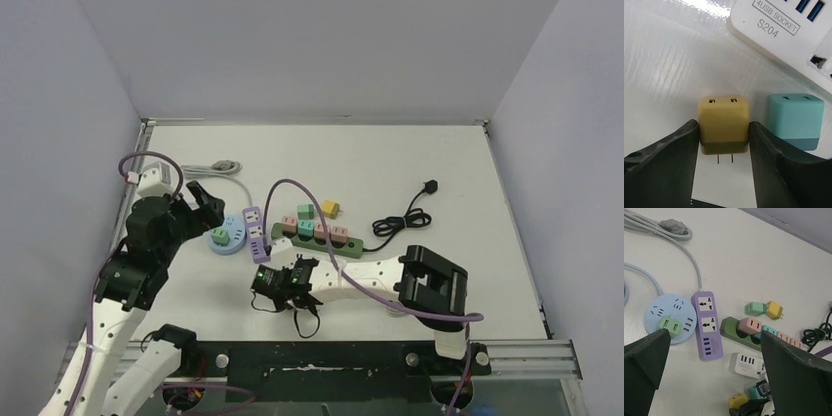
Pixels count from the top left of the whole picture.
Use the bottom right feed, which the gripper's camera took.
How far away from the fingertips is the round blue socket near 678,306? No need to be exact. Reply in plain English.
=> 24 cm from the fingertips.
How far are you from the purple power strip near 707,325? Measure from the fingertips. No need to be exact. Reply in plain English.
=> 24 cm away.
